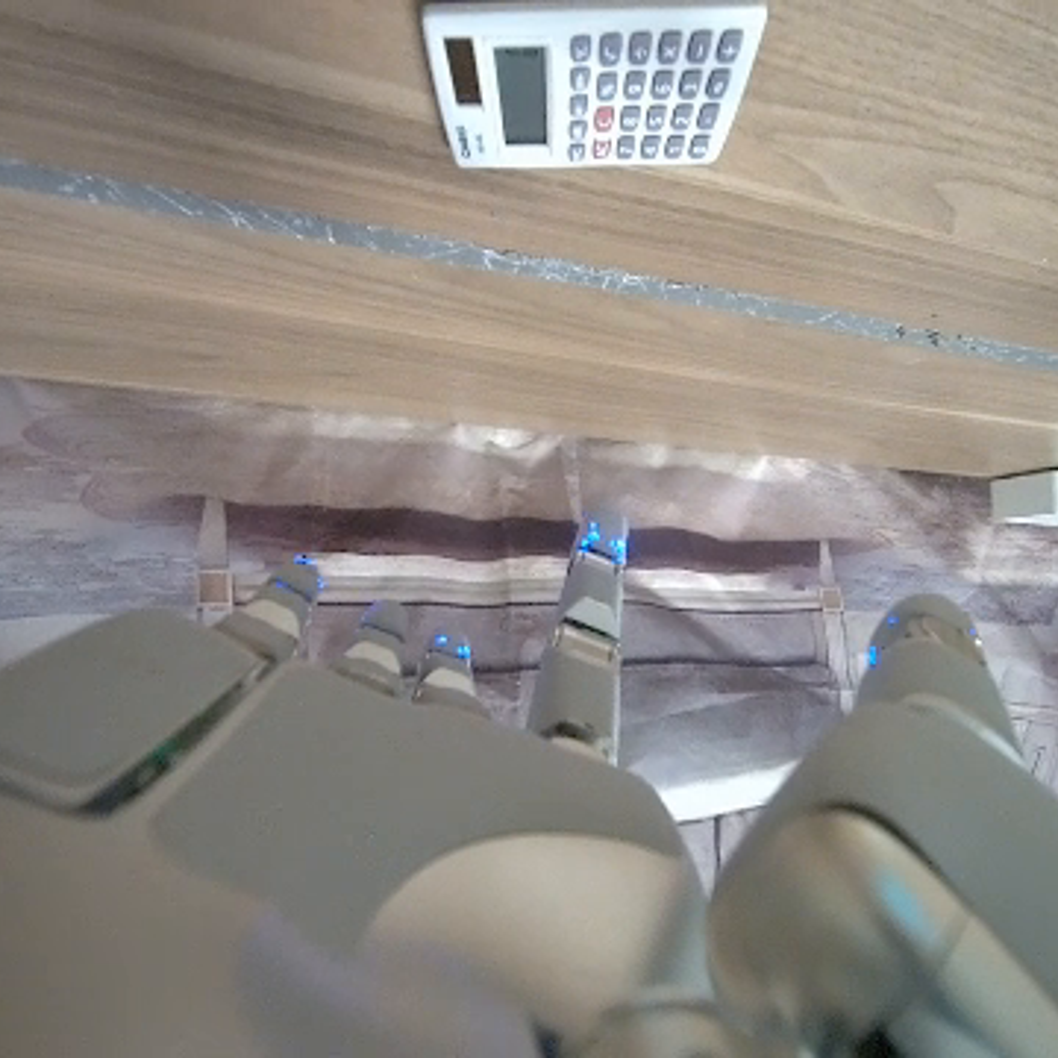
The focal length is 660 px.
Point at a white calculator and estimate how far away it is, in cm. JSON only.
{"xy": [571, 83], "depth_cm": 18.0}
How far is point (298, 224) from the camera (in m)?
0.263
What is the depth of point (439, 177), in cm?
23.4
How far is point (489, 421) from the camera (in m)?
0.537
